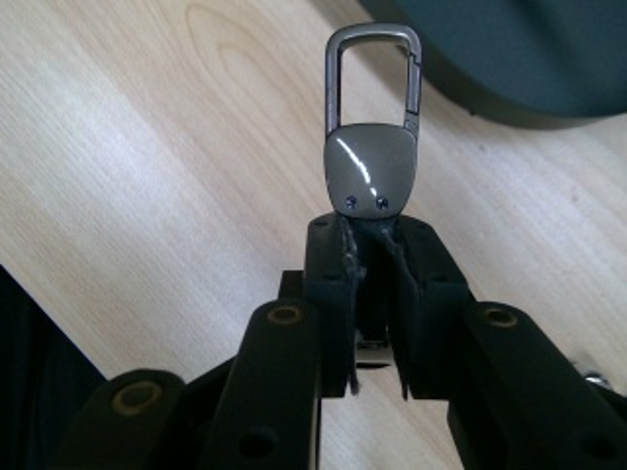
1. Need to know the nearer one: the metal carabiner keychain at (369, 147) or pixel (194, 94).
The metal carabiner keychain at (369, 147) is the nearer one.
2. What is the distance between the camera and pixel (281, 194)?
About 18.9 centimetres.
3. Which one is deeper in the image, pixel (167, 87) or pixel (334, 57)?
That's pixel (167, 87).
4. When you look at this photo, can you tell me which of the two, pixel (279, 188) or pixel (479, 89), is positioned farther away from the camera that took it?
I think pixel (279, 188).
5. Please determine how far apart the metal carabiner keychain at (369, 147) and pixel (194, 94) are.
Somewhere around 11.9 centimetres.
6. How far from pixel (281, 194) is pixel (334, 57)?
9.0 centimetres
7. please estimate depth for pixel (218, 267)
19.1 centimetres from the camera.
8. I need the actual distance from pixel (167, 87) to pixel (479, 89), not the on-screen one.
About 12.9 centimetres apart.
